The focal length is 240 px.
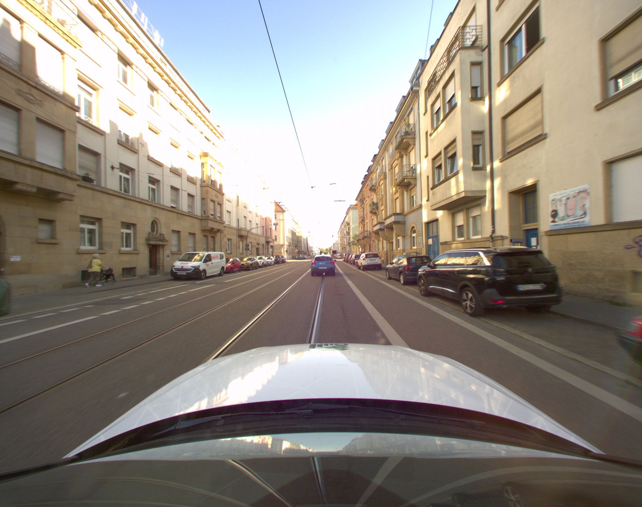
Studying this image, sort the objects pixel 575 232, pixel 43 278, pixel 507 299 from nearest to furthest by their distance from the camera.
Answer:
pixel 507 299, pixel 575 232, pixel 43 278

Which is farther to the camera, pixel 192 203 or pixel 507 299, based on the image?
pixel 192 203

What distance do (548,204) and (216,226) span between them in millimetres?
26021

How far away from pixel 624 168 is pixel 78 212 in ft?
68.8

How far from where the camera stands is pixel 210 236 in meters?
26.2

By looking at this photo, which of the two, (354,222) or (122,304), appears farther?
(354,222)

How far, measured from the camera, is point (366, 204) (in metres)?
43.9

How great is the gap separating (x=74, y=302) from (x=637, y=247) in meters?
16.8

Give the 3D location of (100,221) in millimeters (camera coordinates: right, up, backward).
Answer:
(-12600, 1710, -13484)

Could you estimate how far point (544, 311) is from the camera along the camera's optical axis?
19.0ft

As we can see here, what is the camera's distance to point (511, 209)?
9751mm

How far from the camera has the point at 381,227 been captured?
29137mm

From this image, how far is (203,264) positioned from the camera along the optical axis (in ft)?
54.7

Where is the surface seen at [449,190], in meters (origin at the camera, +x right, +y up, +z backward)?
(6.39, 3.14, -12.35)

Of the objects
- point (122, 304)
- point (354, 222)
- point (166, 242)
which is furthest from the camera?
point (354, 222)

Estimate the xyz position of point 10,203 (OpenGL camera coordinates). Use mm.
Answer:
(-12567, 1901, -9587)

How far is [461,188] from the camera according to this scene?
444 inches

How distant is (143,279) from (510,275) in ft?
63.3

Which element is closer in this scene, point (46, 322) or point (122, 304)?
point (46, 322)

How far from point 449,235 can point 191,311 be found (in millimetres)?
13955

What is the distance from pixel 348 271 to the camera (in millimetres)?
21521

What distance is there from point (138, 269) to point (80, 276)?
3728 millimetres

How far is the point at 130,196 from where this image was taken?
15268 mm
